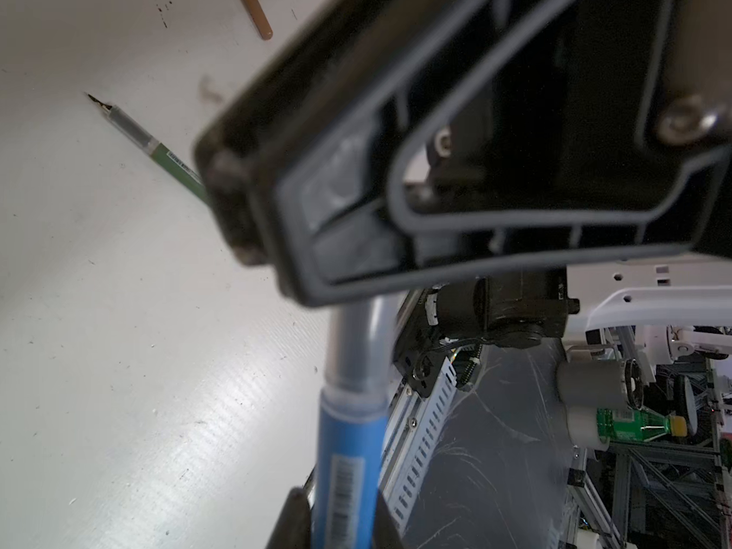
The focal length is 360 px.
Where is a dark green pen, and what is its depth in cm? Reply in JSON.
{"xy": [154, 146], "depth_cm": 24.8}
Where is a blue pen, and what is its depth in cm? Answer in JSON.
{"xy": [348, 428], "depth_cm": 6.1}
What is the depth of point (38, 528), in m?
0.193
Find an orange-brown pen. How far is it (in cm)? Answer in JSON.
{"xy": [253, 5], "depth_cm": 31.7}
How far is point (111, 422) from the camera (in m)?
0.220
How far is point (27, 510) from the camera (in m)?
0.191
